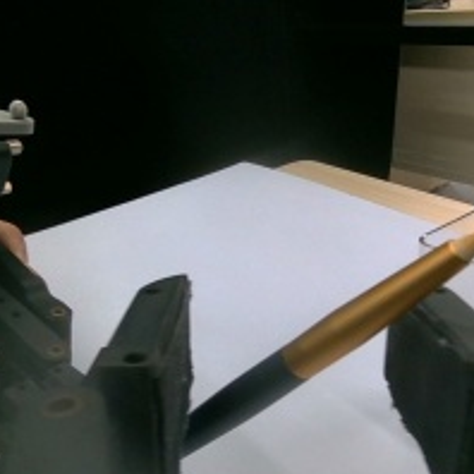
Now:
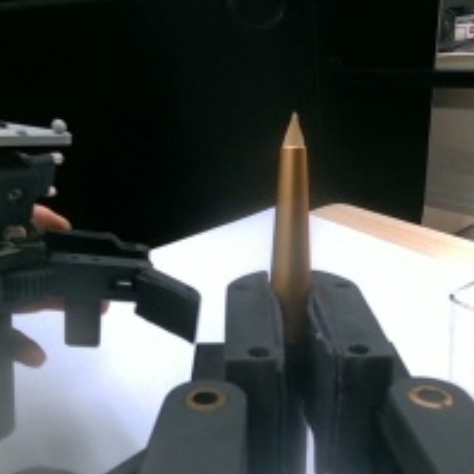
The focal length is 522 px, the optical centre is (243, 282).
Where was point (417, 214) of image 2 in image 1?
[385, 171]
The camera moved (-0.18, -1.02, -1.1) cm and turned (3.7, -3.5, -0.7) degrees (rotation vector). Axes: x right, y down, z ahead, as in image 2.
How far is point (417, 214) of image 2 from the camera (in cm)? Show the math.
Same point in image 1: (385, 171)
Lens distortion: small
Corrected for the turn = (385, 171) rotated by (-3.7, 3.5, 0.7) degrees = (419, 206)
Shift in y = 206 − 214 = -8 px, too small to triangulate
Estimated depth ≈ 145.0 cm
